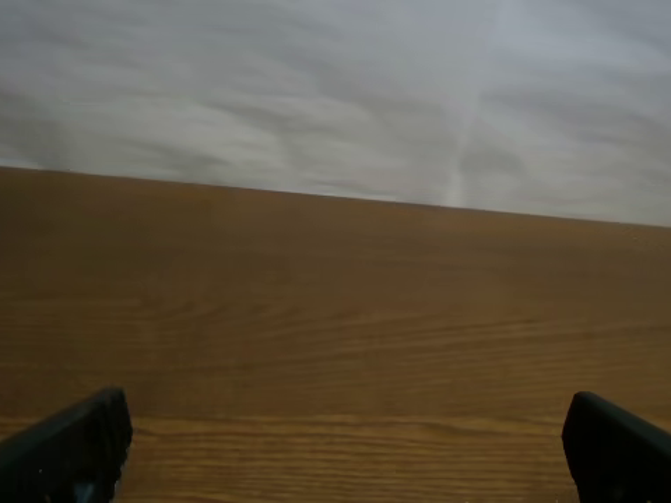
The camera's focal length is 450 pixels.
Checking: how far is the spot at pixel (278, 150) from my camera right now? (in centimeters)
~61.0 centimeters
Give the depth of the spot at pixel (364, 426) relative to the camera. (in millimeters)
~309 millimeters
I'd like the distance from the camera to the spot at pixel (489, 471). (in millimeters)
~292 millimeters
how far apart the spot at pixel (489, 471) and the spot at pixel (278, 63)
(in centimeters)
~48.8 centimeters
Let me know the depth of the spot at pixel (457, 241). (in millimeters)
~579 millimeters
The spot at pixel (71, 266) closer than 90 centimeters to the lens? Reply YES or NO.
YES
